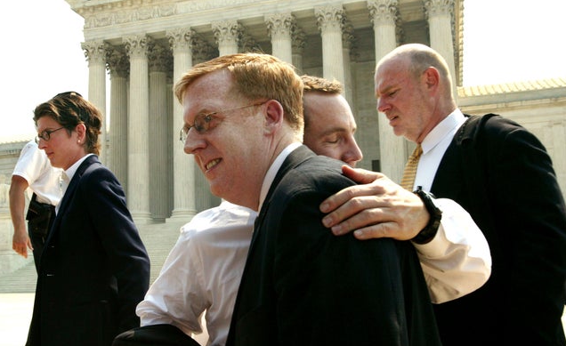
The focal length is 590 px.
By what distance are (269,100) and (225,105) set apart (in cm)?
15

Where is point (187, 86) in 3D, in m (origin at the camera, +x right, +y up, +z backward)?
(-0.35, 0.31, -2.13)

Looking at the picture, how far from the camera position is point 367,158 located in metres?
35.6

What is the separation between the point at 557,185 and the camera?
2801mm

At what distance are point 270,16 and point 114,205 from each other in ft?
98.9

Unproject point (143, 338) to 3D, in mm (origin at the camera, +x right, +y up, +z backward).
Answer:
(-459, -546, -1926)

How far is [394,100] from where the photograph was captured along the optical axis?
3663 mm

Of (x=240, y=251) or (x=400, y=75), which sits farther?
(x=400, y=75)

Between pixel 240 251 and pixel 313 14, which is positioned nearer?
pixel 240 251

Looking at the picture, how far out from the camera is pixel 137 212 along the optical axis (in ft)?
108

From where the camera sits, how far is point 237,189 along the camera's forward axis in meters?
2.02

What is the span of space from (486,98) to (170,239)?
18.7m

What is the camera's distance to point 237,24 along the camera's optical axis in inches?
1299

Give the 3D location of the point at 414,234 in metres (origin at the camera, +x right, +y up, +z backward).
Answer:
(0.35, -0.16, -1.56)

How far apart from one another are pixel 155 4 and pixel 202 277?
34.8m

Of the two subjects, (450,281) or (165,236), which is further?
(165,236)

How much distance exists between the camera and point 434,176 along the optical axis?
3182 mm

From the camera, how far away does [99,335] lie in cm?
327

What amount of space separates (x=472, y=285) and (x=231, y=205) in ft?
3.15

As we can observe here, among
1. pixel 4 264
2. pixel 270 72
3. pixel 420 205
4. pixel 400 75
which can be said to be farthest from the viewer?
pixel 4 264

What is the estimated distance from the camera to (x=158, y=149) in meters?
36.6

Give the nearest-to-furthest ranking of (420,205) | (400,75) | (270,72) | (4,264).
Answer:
(420,205) → (270,72) → (400,75) → (4,264)

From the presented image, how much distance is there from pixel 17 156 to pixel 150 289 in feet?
162
